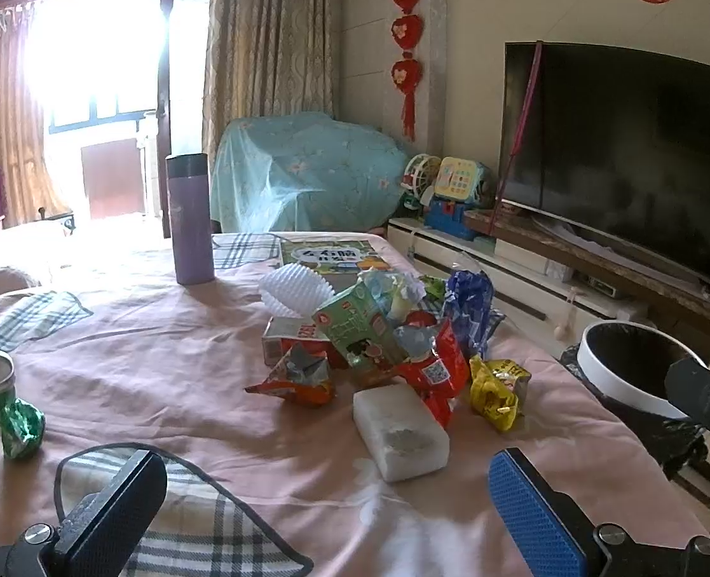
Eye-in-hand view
is the crushed green can at (6, 412) further away than 40 centimeters from cam
a: Yes b: No
Answer:
b
Need to know the nearer one: the white foam block at (400, 440) or the black liner at (635, 370).
a: the black liner b: the white foam block
Answer:
b
camera to the yellow wrapper at (499, 389) distance pls
a: 29.3 centimeters b: 59.5 centimeters c: 14.4 centimeters
Answer:
a
Could you estimate how far the book at (327, 255) is from the camera?
a: 62.3 centimeters b: 130.5 centimeters
Answer:
a
Is the point at (350, 16) less than 100 centimeters away from where the picture was taken?
a: No b: Yes
Answer:
a
Am I right that the purple flask at (192, 217) is closer to the camera than the point at (139, 363), or not?
a: Yes b: No
Answer:
b
What's the range from the camera to the point at (289, 314)?
a: 73.9 centimeters b: 24.7 centimeters c: 42.8 centimeters
Answer:
c
